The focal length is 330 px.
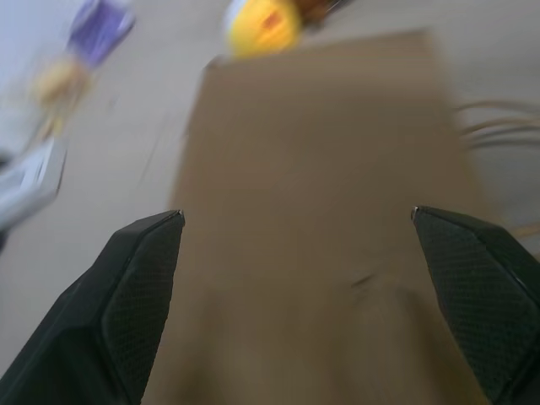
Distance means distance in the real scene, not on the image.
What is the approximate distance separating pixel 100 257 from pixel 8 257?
44.7 cm

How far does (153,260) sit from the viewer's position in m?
0.076

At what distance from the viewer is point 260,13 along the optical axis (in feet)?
0.883

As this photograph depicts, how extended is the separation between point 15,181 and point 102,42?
30.3 centimetres

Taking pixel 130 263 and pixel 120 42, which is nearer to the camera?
pixel 130 263

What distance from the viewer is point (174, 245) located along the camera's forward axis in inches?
3.58

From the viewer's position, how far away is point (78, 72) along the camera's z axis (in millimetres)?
538

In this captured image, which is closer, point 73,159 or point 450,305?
point 450,305

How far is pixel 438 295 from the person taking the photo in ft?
0.294

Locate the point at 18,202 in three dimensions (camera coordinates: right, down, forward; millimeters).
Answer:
(-318, -2, 410)

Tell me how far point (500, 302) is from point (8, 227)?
0.543 m

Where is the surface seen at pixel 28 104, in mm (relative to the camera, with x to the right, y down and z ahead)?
(-406, -166, 546)

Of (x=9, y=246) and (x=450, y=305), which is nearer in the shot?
(x=450, y=305)

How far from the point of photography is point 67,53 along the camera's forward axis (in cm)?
54.1

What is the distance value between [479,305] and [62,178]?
1.603ft

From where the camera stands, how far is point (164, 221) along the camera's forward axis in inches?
3.41

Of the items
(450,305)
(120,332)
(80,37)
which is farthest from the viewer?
(80,37)

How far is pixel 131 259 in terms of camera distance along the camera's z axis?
6.7 centimetres

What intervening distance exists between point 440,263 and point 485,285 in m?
0.020

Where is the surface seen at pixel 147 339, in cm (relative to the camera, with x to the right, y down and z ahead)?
(-2.7, 2.9, 7.0)

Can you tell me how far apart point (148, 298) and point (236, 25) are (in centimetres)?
26.9

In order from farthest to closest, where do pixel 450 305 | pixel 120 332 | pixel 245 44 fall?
1. pixel 245 44
2. pixel 450 305
3. pixel 120 332

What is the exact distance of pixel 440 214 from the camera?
8.9 cm
